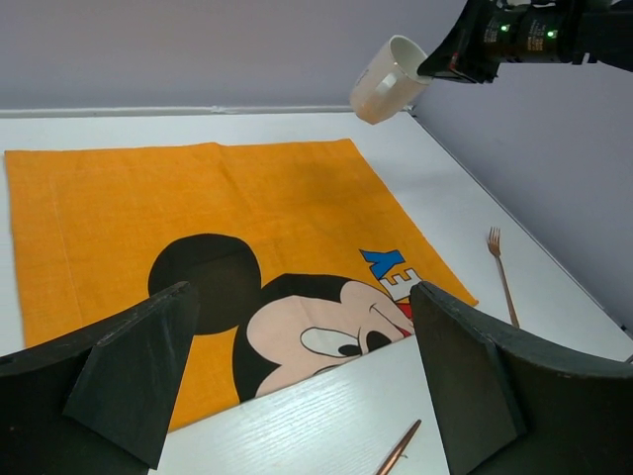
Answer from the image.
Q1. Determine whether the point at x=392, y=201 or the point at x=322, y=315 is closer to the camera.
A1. the point at x=322, y=315

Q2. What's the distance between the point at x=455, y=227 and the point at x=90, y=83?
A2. roughly 66.3 centimeters

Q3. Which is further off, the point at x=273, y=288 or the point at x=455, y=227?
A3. the point at x=455, y=227

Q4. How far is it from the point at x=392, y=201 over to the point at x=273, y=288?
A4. roughly 31.5 centimeters

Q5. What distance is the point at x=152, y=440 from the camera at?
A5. roughly 10.9 centimeters

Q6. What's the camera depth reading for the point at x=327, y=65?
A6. roughly 79.5 centimeters

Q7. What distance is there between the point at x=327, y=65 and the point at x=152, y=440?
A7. roughly 80.8 centimeters

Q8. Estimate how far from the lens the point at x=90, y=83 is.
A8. roughly 60.1 centimeters

